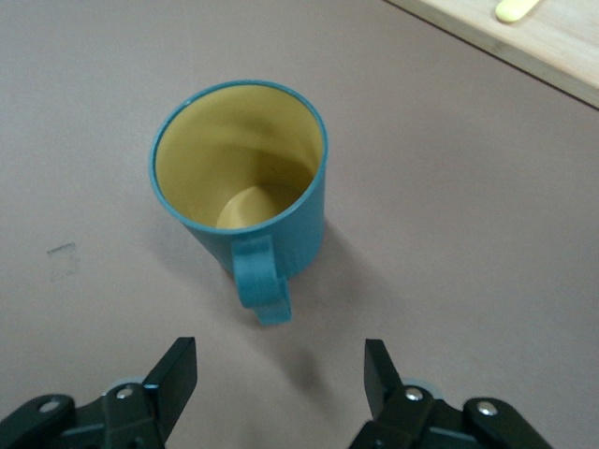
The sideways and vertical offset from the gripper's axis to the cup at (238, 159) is 3 cm to the left and 10 cm up.
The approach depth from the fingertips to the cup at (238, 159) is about 7 cm.
